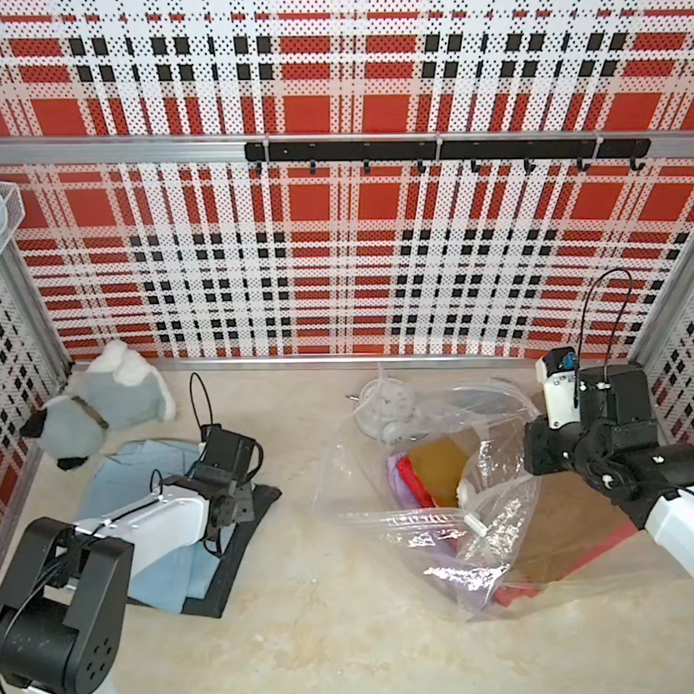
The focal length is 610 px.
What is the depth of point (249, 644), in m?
0.880
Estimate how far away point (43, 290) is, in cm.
113.7
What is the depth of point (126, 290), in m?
1.155
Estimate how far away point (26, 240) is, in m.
1.058
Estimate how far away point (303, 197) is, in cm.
100.8
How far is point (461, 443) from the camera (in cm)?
94.4
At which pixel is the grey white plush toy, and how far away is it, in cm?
(122, 386), 107.8 cm
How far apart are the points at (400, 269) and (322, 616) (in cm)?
63.3
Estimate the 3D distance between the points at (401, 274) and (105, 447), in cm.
63.0
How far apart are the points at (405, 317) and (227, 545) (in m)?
0.588
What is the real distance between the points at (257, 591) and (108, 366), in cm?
48.8
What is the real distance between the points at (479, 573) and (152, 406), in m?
0.623
